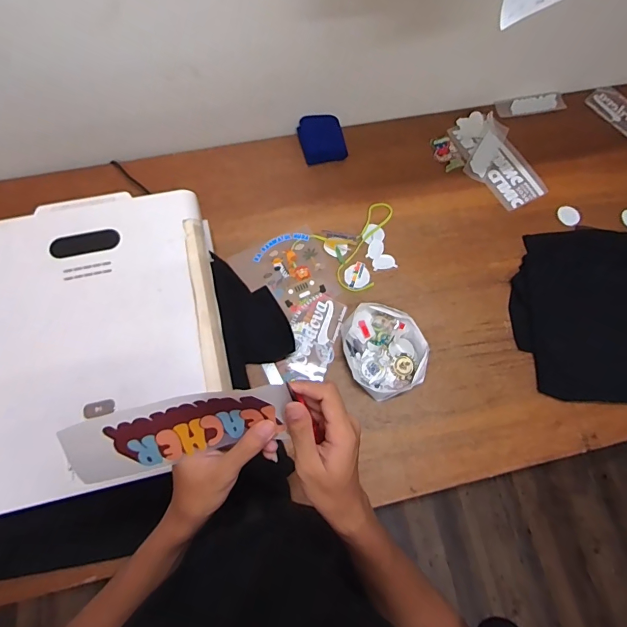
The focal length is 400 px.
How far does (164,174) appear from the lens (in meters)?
1.010

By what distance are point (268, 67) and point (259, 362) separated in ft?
2.203

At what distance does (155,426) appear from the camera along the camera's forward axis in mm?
338

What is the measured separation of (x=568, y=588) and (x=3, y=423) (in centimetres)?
184.3

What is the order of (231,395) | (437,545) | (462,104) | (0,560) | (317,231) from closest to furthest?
(231,395), (0,560), (317,231), (462,104), (437,545)

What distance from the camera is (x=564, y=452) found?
824 millimetres

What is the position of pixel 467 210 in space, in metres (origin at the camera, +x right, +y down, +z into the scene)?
(0.384, -0.257, 0.995)

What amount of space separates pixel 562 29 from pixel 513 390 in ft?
2.913

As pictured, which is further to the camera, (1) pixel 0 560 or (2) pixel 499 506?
(2) pixel 499 506

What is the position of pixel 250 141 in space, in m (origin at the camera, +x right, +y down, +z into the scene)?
(-0.167, -0.453, 1.055)

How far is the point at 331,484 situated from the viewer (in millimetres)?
337

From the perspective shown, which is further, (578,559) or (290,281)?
(578,559)

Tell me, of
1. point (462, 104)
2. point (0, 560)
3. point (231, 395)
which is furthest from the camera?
point (462, 104)

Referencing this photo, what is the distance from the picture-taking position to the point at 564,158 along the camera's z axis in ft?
3.526

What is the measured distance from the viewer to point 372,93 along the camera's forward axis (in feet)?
3.306

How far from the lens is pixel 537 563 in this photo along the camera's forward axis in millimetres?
1475

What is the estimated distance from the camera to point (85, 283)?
71.1 centimetres

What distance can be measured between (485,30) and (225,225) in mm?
758

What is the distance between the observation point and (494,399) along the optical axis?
853mm

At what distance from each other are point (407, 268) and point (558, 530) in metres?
1.289

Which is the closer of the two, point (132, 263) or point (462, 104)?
point (132, 263)

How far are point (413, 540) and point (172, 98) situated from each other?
64.23 inches

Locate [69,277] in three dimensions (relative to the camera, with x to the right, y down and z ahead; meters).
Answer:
(-0.433, -0.065, 0.709)
